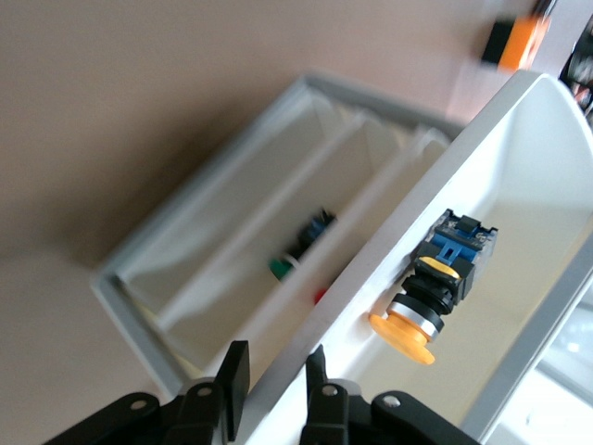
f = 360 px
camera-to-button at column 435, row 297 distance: 7.2 inches
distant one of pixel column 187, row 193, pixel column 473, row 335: Pixel column 187, row 193
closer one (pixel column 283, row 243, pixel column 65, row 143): Pixel column 65, row 143
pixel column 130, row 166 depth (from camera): 11.4 inches
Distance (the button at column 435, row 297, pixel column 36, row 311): 12.3 inches
